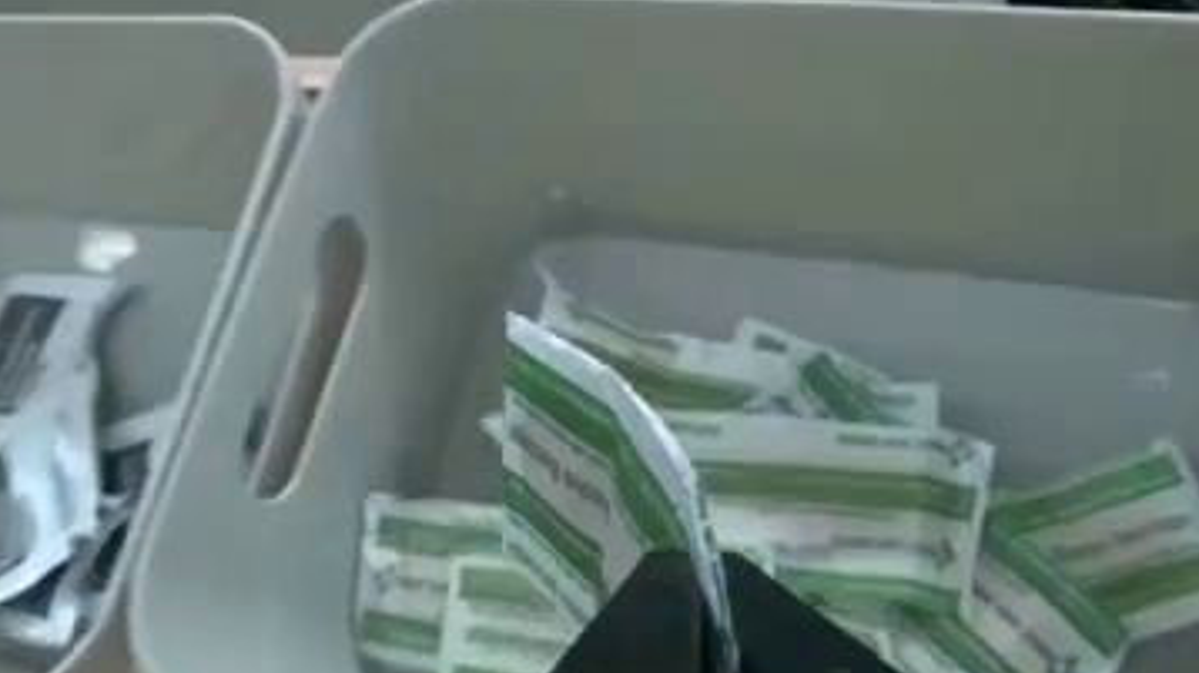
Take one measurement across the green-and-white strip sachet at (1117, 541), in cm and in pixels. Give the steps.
Physical size ≈ 3.2 cm
Edges: (1092, 471), (1152, 635)
Size in pixels = √((1152 − 1092)² + (635 − 471)²) = 175 px
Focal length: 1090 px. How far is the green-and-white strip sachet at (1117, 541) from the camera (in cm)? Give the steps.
Distance = focal length × physical size ÷ size in pixels = 1090 × 3.2 ÷ 175 = 19.9 cm
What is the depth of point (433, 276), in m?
0.241
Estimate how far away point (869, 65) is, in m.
0.187
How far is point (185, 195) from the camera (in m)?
0.285
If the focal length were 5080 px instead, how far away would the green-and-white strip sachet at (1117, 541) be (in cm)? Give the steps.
Distance = focal length × physical size ÷ size in pixels = 5080 × 3.2 ÷ 175 = 92.9 cm
